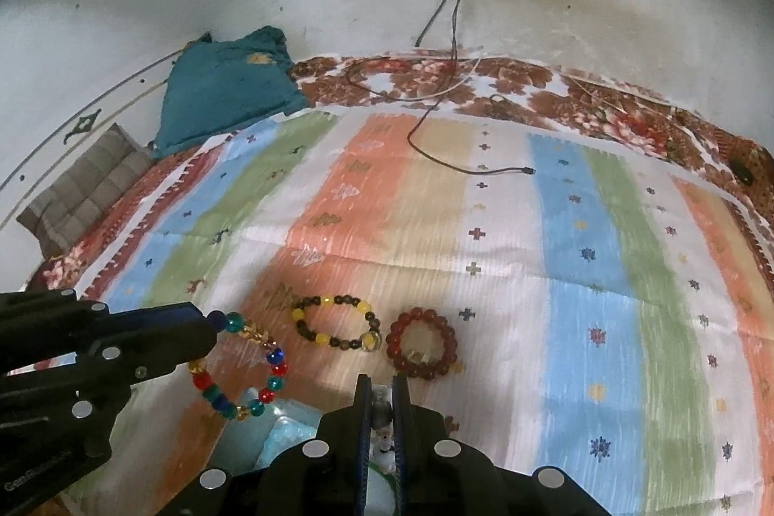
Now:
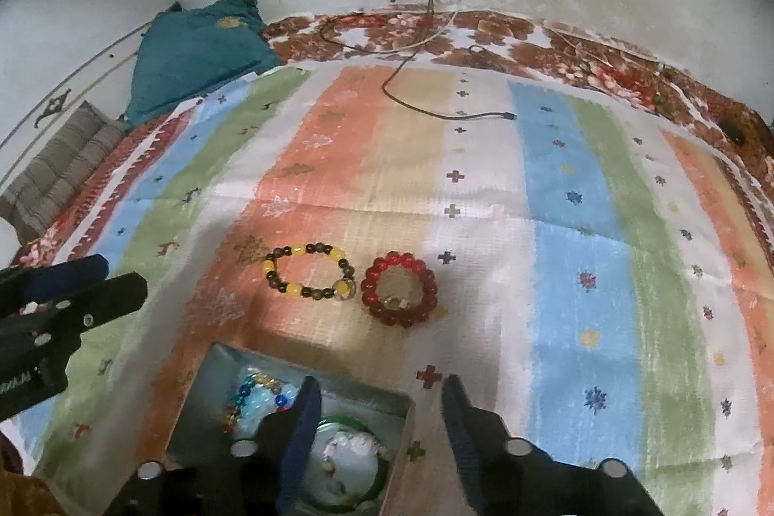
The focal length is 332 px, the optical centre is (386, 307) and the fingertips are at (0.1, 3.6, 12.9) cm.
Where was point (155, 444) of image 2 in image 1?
[180, 474]
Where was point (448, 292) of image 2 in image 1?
[467, 348]
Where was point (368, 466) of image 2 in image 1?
[386, 506]
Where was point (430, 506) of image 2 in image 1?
out of view
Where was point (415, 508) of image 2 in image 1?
out of view
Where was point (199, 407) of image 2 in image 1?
[231, 444]
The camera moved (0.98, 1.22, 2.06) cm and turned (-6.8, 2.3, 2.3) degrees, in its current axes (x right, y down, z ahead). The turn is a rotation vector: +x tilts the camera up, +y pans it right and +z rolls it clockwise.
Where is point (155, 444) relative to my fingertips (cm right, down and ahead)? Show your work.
In image 1: (180, 474)
Lens distortion: too large to triangulate
Estimated depth ≈ 21.5 cm
Right of the camera ≈ -19.7 cm
Down from the camera ≈ 11.7 cm
From the fingertips = (right, down, depth) - fingertips = (-19.7, 11.7, 21.5) - (0.1, 3.6, 12.9) = (-19.8, 8.1, 8.6) cm
Would the fingertips close on that exact spot? no
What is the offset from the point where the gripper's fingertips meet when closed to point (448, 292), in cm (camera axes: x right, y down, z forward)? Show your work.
In image 1: (467, 348)
Lens distortion: too large to triangulate
Estimated depth ≈ 28.0 cm
Right of the camera = (x - centre x) * depth / focal length = (448 - 386) * 28.0 / 332 = 5.2 cm
Down from the camera = (y - centre y) * depth / focal length = (292 - 307) * 28.0 / 332 = -1.3 cm
From the fingertips = (right, down, depth) - fingertips = (5.2, -1.3, 28.0) - (0.1, 3.6, 12.9) = (5.1, -4.9, 15.1) cm
Would the fingertips close on that exact spot? no
